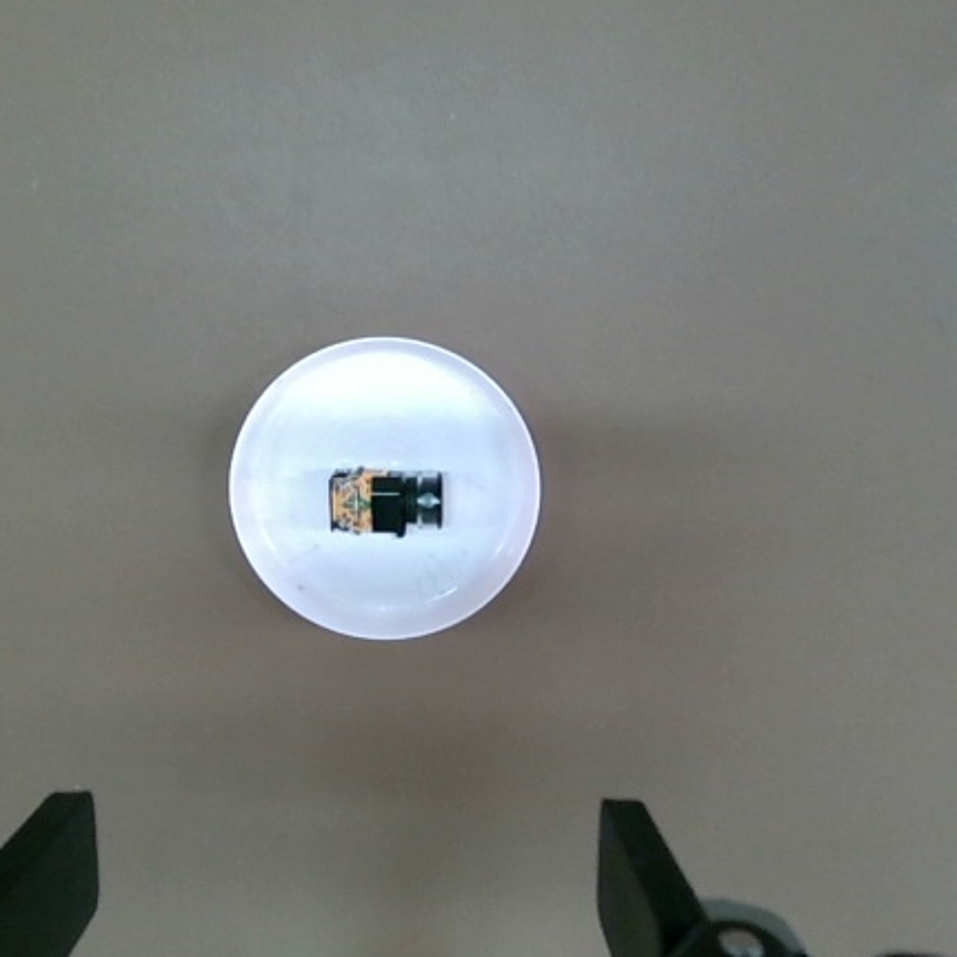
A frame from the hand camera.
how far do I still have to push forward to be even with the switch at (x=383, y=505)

13.5 inches

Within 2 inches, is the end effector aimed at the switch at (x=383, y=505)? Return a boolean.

true

